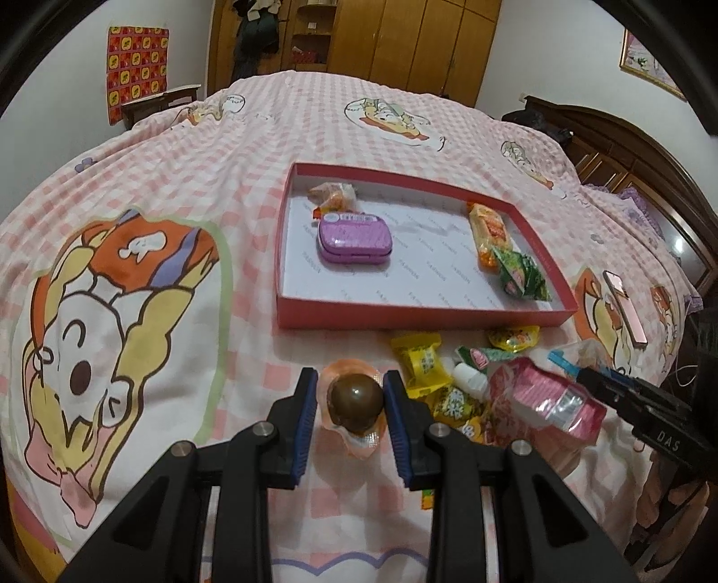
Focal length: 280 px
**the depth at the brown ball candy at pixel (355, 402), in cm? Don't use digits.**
eleven centimetres

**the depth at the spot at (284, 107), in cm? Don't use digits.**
fifty-three centimetres

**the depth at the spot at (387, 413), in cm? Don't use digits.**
eleven centimetres

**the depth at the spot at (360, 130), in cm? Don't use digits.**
fifty-one centimetres

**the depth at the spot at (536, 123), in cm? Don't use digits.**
ninety-seven centimetres

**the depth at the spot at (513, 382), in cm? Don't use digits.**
eleven centimetres

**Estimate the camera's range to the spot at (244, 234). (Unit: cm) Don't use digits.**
twenty centimetres

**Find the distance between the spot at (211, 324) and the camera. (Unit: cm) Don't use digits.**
fifteen centimetres

